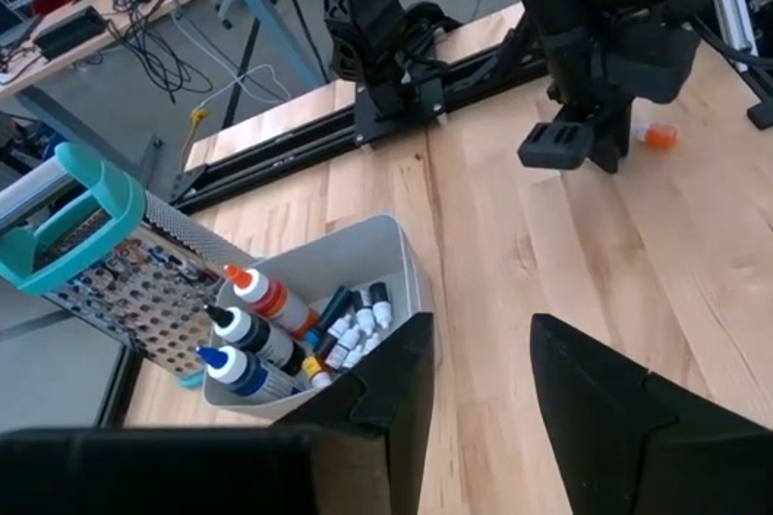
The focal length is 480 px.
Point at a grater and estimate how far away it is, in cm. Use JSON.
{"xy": [120, 258], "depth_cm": 40.1}
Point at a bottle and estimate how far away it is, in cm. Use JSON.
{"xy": [243, 329], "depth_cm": 40.3}
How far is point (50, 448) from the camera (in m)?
0.035
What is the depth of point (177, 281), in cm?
43.8
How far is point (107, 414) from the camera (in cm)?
51.4
